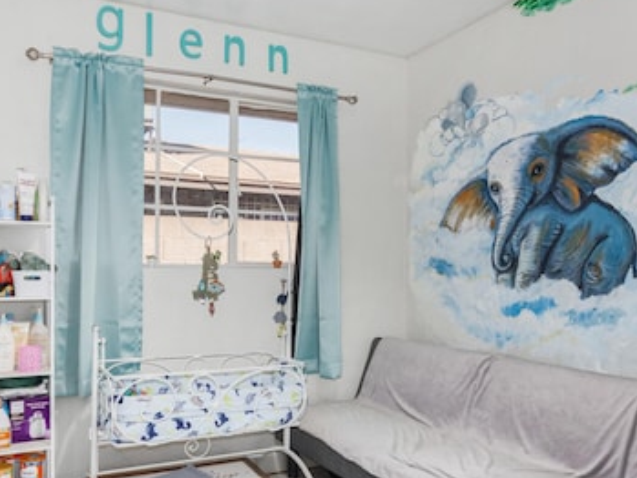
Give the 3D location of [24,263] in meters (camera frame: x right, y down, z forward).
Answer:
(-1.34, 0.11, 2.44)

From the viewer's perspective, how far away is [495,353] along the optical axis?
3.01 metres

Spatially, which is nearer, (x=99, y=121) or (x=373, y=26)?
(x=99, y=121)

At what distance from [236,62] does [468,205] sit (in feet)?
5.03

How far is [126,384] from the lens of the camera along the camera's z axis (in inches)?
94.5

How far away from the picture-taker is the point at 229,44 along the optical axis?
3198 millimetres

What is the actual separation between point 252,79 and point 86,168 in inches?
43.8

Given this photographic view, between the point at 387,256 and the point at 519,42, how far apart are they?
1397mm

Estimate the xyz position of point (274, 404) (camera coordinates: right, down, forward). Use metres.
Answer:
(-0.21, 0.77, 2.59)

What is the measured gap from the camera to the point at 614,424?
7.35 ft

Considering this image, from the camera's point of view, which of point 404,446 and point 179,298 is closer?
point 404,446

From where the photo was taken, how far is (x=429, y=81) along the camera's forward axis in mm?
3619

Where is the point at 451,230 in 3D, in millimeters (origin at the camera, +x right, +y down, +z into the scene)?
(750, -43, 3353)

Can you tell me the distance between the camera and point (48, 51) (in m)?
2.73

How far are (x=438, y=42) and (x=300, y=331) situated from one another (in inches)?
76.2

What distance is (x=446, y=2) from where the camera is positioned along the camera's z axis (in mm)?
3092

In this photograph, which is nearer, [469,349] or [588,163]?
[588,163]

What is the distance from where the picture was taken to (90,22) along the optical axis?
2.84m

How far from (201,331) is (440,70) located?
211 centimetres

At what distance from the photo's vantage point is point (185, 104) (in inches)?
124

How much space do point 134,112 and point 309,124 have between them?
102 centimetres
